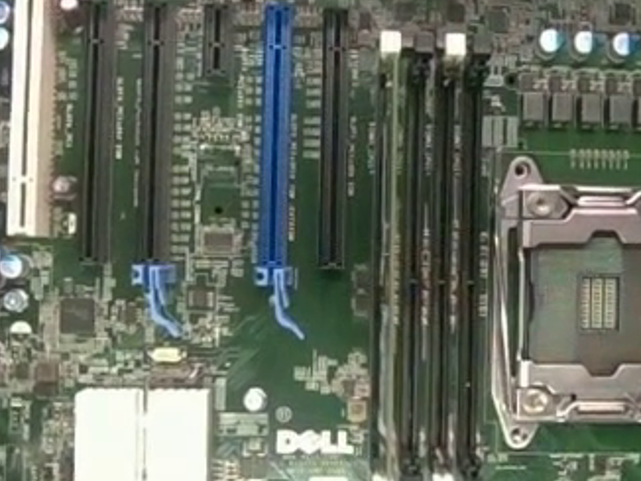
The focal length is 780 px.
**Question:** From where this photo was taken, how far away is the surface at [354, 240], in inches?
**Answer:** 10.9 in

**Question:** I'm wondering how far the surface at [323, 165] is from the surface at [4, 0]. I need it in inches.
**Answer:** 4.9 in

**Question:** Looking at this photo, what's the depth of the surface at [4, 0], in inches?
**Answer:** 11.0 in

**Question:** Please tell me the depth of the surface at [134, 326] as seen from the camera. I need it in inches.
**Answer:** 10.9 in

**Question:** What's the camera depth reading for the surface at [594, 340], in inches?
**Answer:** 10.7 in

